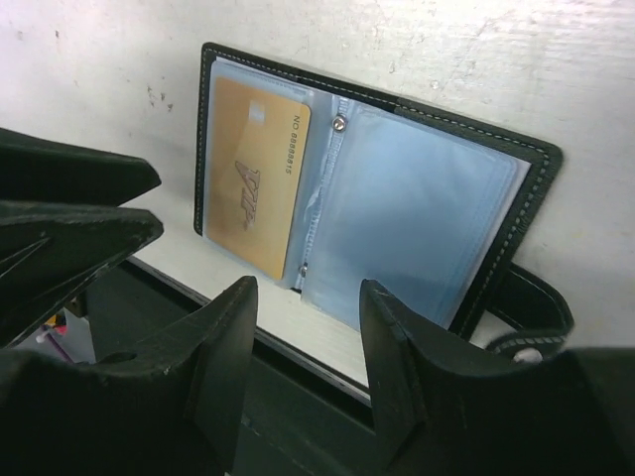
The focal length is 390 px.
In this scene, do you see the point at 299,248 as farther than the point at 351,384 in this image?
No

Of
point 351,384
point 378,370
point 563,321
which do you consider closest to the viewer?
point 378,370

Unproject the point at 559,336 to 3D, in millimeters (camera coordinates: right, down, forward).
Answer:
(71, 29, 113)

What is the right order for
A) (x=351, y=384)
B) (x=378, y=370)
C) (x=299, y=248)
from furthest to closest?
(x=351, y=384), (x=299, y=248), (x=378, y=370)

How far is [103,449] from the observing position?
0.05 metres

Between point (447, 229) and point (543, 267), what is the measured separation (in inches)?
1.35

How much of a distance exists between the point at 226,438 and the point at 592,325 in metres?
0.12

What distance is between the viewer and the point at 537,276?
0.14 meters

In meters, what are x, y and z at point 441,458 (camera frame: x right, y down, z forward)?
(0.021, 0.037, 0.064)

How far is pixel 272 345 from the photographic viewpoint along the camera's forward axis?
0.774 ft

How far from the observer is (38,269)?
142mm

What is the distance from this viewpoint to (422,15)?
5.16 inches

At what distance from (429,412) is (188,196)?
0.653 feet

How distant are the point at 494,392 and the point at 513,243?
0.324ft

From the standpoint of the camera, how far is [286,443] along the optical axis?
251 mm

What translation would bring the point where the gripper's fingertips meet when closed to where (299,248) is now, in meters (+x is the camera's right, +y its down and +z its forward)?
(-0.005, -0.013, 0.034)

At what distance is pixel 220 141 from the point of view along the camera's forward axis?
186 millimetres

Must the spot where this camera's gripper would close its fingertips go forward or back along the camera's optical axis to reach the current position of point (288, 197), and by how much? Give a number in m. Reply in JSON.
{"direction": "forward", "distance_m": 0.024}

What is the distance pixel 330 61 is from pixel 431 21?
4.1 centimetres

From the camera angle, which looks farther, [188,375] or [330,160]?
[330,160]

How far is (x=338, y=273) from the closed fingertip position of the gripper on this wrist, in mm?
29

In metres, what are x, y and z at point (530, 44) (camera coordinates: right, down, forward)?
(0.065, -0.058, 0.117)

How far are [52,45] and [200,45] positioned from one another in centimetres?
14.6

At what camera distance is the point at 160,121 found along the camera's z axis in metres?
0.22

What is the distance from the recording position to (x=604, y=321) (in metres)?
0.13

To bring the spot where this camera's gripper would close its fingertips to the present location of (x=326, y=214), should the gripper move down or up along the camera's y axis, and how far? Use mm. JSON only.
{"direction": "up", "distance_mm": 28}

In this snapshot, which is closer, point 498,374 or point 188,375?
point 498,374
